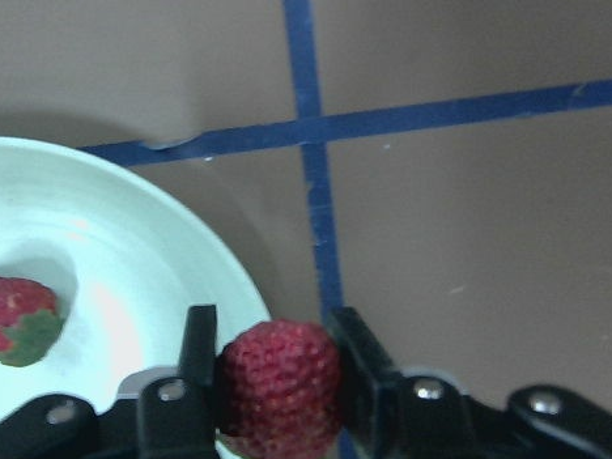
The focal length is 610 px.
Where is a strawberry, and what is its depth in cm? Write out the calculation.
Position in the image: (20, 323)
Endpoints: (18, 277), (18, 365)
Size in pixels = 365 - 277 = 88 px
Real size ≈ 3.1 cm
Distance from the camera = focal length × real size / size in pixels = 610 × 3.1 / 88 = 21.5 cm
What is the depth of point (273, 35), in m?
0.220
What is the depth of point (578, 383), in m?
0.260
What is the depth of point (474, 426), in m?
0.108
